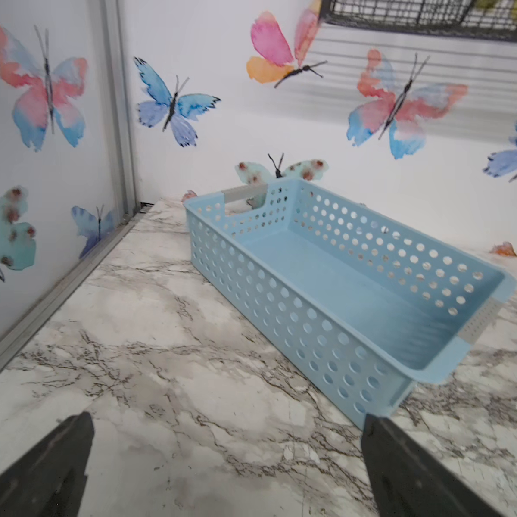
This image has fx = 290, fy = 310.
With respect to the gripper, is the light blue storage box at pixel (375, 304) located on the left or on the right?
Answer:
right
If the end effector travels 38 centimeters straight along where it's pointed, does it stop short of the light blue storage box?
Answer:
no
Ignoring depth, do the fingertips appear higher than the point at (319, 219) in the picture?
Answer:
no
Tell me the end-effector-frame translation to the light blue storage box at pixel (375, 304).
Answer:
right by 18.7 centimeters / down by 11.9 centimeters / forward by 24.0 centimeters
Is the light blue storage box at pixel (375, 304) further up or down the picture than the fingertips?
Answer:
up
